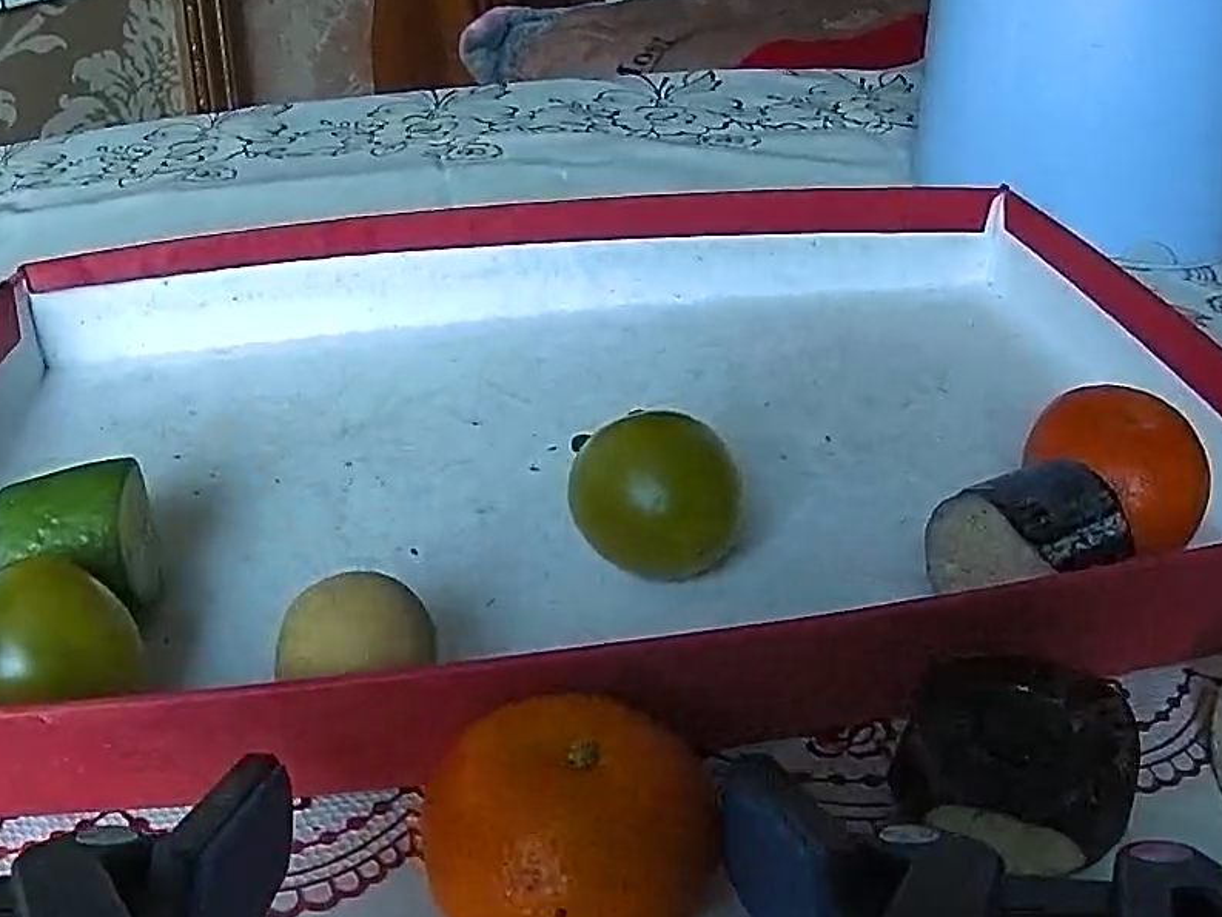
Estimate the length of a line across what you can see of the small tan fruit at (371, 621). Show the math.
Actual span ≈ 2.6 cm
Endpoints: (280, 629), (428, 616)
Span in pixels = √((428 - 280)² + (629 - 616)²) = 149 px
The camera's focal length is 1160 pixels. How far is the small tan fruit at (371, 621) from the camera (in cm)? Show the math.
Depth = focal length · actual span / span in pixels = 1160 · 2.6 / 149 = 20.2 cm
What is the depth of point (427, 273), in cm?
33.6
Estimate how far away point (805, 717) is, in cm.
19.0
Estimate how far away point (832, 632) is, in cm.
17.6
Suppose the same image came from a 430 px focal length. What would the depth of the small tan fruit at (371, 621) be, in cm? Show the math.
Depth = focal length · actual span / span in pixels = 430 · 2.6 / 149 = 7.5 cm
